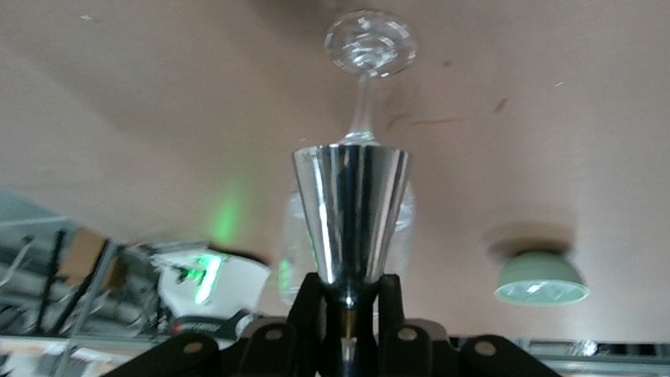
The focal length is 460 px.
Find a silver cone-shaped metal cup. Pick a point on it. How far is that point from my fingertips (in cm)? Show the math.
Where the fingertips would meet: pixel (351, 318), depth ≈ 16.4 cm
Silver cone-shaped metal cup: pixel (350, 184), depth ≈ 14.0 cm
Forward = object depth − fingertip depth = 14.0 − 16.4 = -2.4 cm
Right of the fingertips ≈ 0.1 cm
Down from the fingertips ≈ -5.0 cm
Total distance = √(forward² + right² + down²) = √((-2.4)² + 0.1² + (-5.0)²) = 5.5 cm
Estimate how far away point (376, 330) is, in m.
0.142
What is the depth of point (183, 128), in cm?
48.0
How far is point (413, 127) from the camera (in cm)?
44.2
